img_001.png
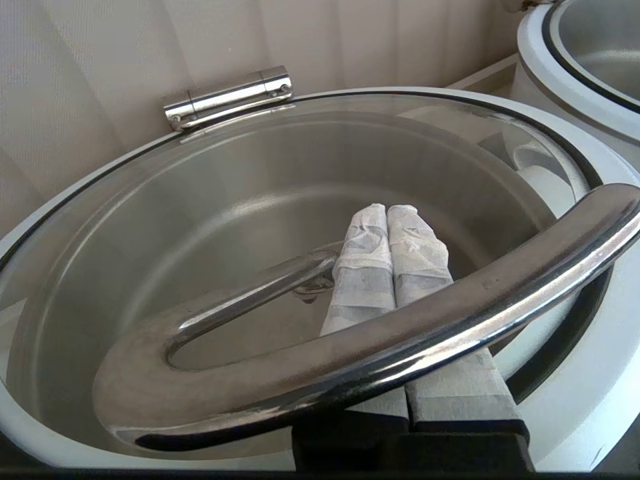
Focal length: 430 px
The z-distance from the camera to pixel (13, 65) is 339 millimetres.
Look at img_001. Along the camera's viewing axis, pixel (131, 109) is 395 millimetres out.
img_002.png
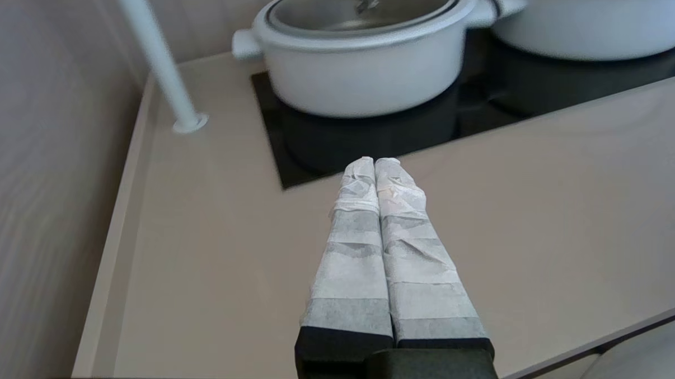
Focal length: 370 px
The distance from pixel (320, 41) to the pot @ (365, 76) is 72 millimetres.
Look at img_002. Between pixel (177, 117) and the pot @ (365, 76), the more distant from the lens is pixel (177, 117).
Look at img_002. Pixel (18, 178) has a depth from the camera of 346 millimetres.
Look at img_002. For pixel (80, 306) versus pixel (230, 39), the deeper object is pixel (230, 39).
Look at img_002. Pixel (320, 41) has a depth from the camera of 453 millimetres.
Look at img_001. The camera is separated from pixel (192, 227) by 364 millimetres.
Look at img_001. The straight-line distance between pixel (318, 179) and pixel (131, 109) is 178 millimetres.
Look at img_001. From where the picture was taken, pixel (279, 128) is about 367 millimetres away.
